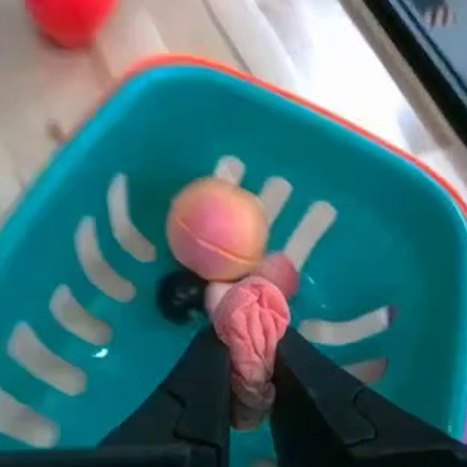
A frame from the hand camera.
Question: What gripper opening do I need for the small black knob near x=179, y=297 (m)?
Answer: 0.024

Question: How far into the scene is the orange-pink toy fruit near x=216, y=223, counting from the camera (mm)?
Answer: 232

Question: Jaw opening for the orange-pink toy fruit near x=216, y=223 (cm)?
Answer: 5.0

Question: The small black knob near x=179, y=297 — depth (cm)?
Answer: 24.3

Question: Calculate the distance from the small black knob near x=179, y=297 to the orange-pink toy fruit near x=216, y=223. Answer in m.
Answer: 0.042

